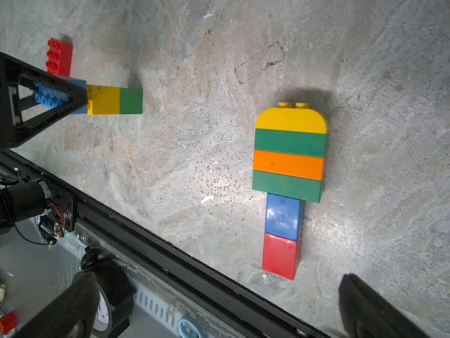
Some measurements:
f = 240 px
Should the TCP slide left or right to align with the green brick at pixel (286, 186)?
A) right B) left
A
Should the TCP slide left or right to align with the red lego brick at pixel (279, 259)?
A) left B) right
B
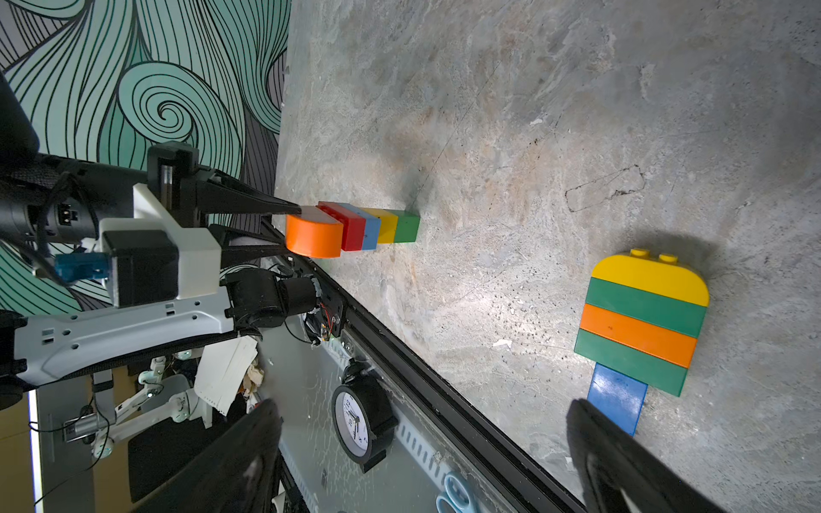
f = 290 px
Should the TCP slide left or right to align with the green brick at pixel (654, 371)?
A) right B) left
A
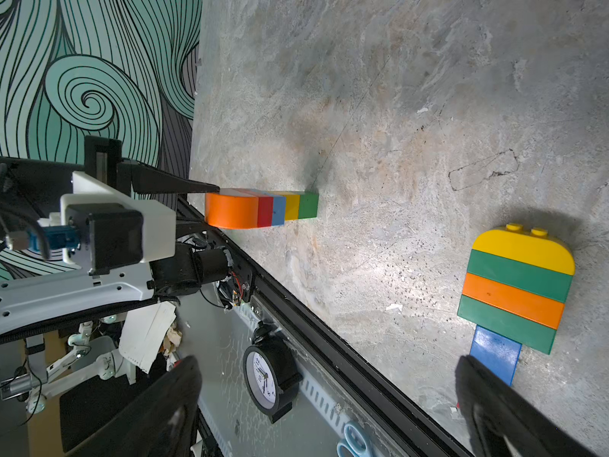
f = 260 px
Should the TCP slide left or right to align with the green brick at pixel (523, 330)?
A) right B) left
A
